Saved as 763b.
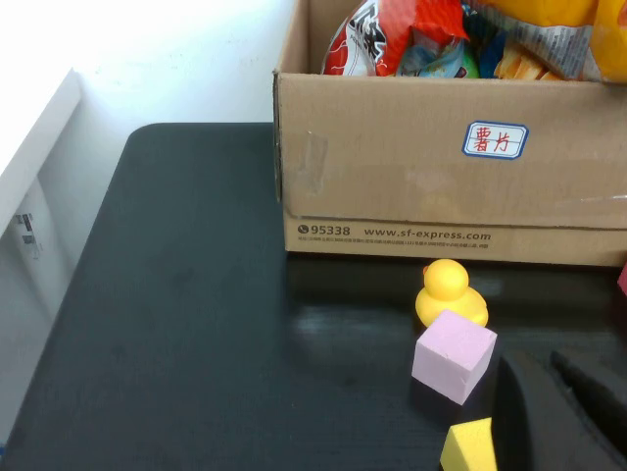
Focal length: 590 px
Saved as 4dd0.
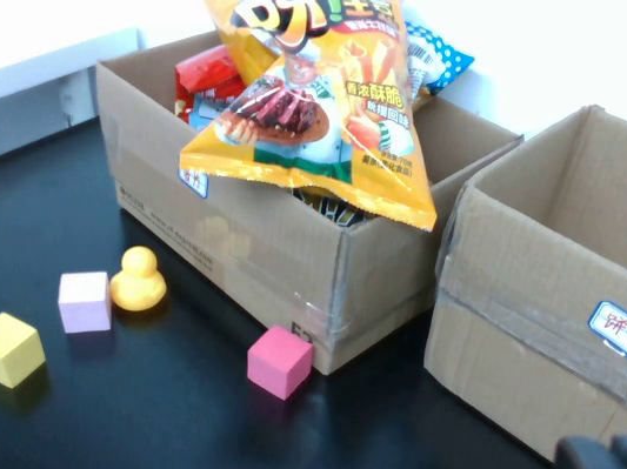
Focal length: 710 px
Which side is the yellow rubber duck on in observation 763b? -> right
